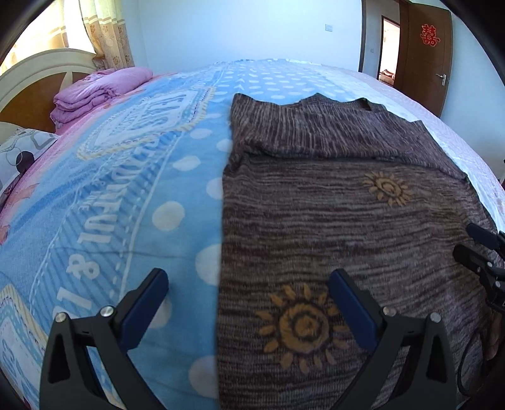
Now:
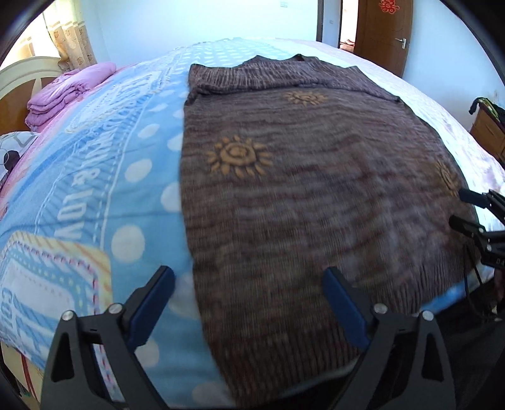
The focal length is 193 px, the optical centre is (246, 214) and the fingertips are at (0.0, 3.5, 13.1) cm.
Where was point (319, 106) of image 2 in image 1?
[406, 210]
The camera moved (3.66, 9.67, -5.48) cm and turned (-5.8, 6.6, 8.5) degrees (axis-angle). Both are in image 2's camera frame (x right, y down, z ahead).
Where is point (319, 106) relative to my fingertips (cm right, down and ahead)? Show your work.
Same point in image 1: (406, 210)
Lens distortion: too large to triangulate
Depth by eye ~ 20.1 cm
Right of the camera ~ 9.2 cm
Down from the camera ~ -13.6 cm
Offset = (right, down, depth) - fingertips = (9.2, -13.6, 20.1) - (0.0, 3.5, 13.1) = (9.2, -17.1, 7.0) cm
Between the fingers? no
